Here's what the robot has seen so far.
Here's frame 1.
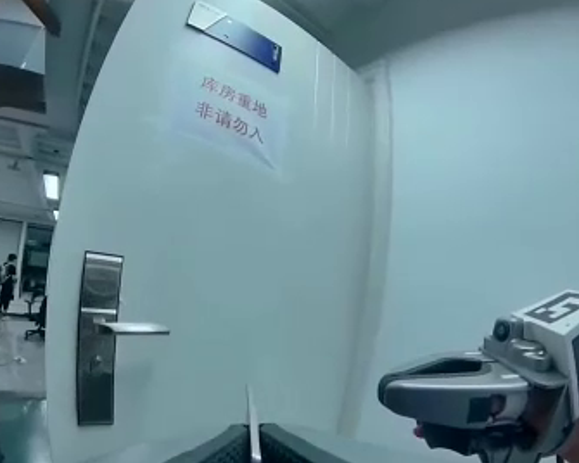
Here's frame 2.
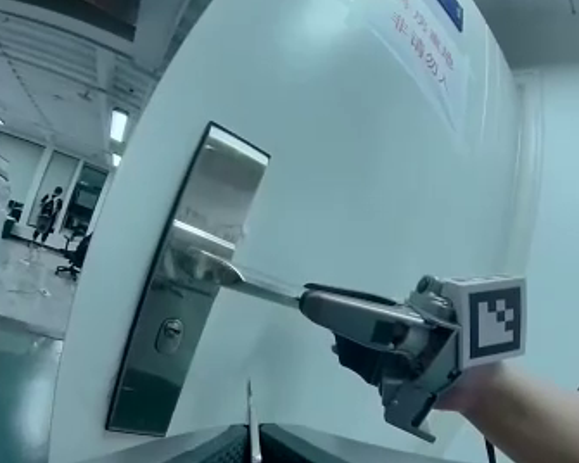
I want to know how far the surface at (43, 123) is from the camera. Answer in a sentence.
The surface at (43, 123) appears at a camera distance of 303.2 centimeters.

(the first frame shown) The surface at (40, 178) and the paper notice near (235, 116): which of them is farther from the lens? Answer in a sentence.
Measured from the camera, the farther of the surface at (40, 178) and the paper notice near (235, 116) is the surface at (40, 178).

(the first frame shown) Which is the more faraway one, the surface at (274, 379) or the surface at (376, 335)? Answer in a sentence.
As for the surface at (274, 379) and the surface at (376, 335), the farther away is the surface at (376, 335).

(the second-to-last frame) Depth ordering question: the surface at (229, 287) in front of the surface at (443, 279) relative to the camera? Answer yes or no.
yes

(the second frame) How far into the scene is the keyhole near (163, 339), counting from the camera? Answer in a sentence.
The camera is separated from the keyhole near (163, 339) by 21.8 centimeters.

